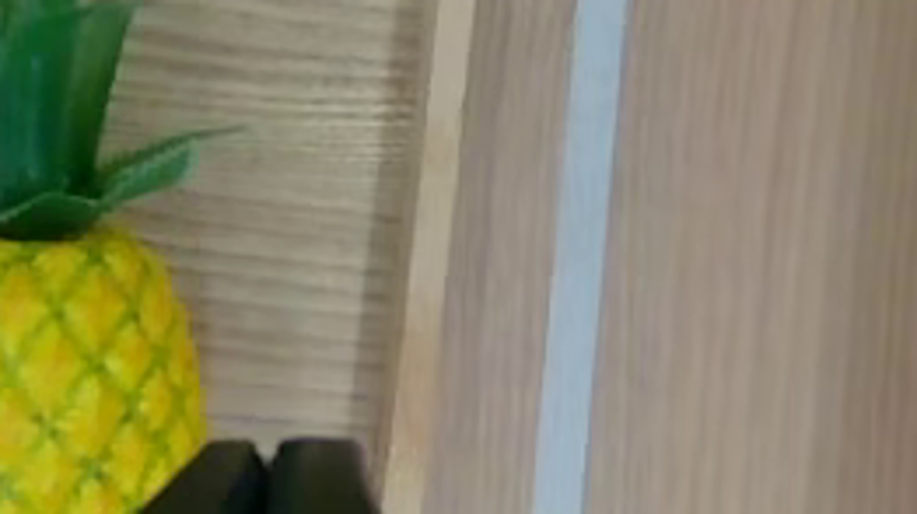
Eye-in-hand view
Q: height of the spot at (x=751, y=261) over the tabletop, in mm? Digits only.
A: 0
